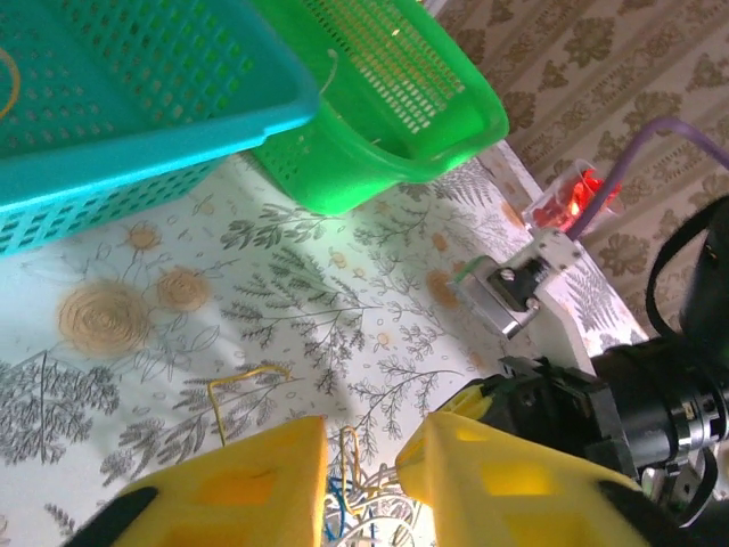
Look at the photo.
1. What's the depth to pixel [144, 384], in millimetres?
Pixel [144, 384] lies at roughly 212 millimetres from the camera.
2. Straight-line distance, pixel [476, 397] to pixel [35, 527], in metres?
The direct distance between pixel [476, 397] and pixel [35, 527] works out to 0.198 metres.
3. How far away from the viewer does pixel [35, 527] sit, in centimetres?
Pixel [35, 527] is at a depth of 16.6 centimetres.
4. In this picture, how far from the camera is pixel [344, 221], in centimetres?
The z-distance from the camera to pixel [344, 221] is 36.1 centimetres.
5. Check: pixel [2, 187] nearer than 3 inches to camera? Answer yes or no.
No.
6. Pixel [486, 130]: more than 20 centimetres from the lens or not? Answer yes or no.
Yes.
